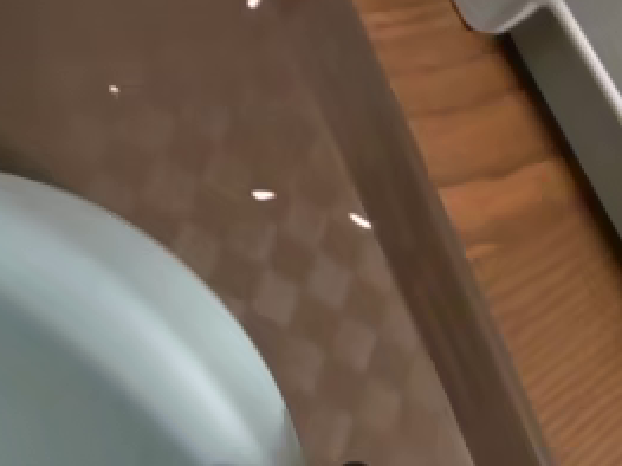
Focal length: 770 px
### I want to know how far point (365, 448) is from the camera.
19.7 centimeters

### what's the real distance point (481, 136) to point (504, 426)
10.1 centimeters

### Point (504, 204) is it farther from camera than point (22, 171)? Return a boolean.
true

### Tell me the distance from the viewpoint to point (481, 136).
26.4 centimeters

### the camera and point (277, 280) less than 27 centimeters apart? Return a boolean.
true

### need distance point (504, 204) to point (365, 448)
10.2 centimeters

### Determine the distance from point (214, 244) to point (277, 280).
1.9 centimeters

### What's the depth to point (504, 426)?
21.1 centimeters

